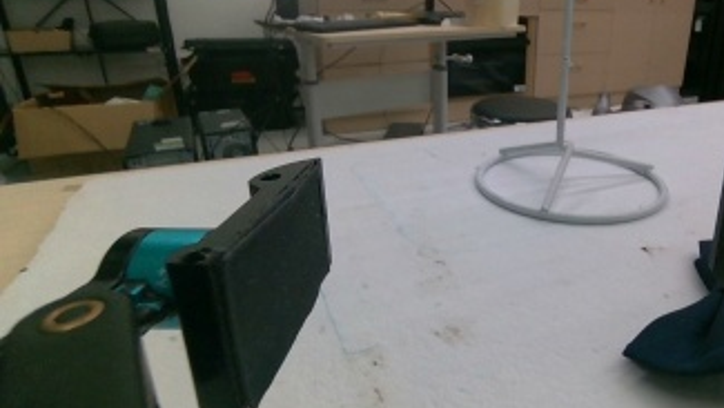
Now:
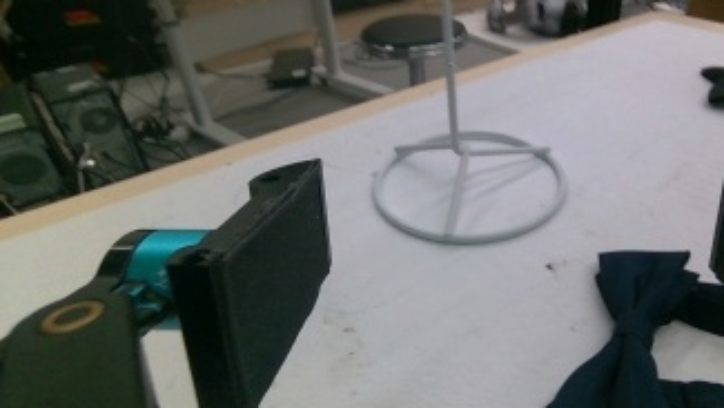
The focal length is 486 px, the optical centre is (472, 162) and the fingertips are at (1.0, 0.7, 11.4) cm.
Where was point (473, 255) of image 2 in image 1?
[567, 230]
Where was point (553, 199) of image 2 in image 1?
[652, 203]
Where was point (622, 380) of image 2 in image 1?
[720, 320]
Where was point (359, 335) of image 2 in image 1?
[449, 267]
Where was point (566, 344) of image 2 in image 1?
[658, 305]
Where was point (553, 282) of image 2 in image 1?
[648, 260]
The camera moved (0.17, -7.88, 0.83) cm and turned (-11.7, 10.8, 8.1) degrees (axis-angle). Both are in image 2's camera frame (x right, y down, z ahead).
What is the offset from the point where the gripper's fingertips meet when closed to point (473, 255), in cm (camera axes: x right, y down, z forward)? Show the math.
Same point in image 1: (567, 230)
Lens distortion: small
Without the rotation = (567, 230) rotated by (11.7, -10.8, -8.1) degrees = (475, 123)
Parallax in y = 123 - 255 = -132 px
Pixels from centre = 123 - 162 = -39 px
Depth = (focal length * move down - pixels from centre * move ahead) / parallax = (486 * (-7.88) - (-39) * 0.83) / (-132) = (-3829.68 - (-32.37)) / (-132) = -3797.31 / (-132) = 28.8 cm
Right of the camera = (x - centre x) * depth / focal length = (473 - 472) * 28.8 / 486 = 0.1 cm
Down from the camera = (y - centre y) * depth / focal length = (255 - 162) * 28.8 / 486 = 5.5 cm
From the fingertips = (right, down, depth) - fingertips = (0.1, 5.5, 28.8) - (1.0, 0.7, 11.4) = (-0.9, 4.8, 17.4) cm
Between the fingers? no
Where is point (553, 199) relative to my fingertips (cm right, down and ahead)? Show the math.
Same point in image 1: (652, 203)
Lens distortion: small
Without the rotation = (652, 203) rotated by (11.7, -10.8, -8.1) degrees = (551, 85)
Parallax in y = 85 - 199 = -114 px
Pixels from centre = 85 - 162 = -77 px
Depth = (focal length * move down - pixels from centre * move ahead) / parallax = (486 * (-7.88) - (-77) * 0.83) / (-114) = (-3829.68 - (-63.91)) / (-114) = -3765.77 / (-114) = 33.0 cm
Right of the camera = (x - centre x) * depth / focal length = (553 - 472) * 33.0 / 486 = 5.5 cm
Down from the camera = (y - centre y) * depth / focal length = (199 - 162) * 33.0 / 486 = 2.5 cm
From the fingertips = (right, down, depth) - fingertips = (5.5, 2.5, 33.0) - (1.0, 0.7, 11.4) = (4.5, 1.8, 21.6) cm
Between the fingers? no
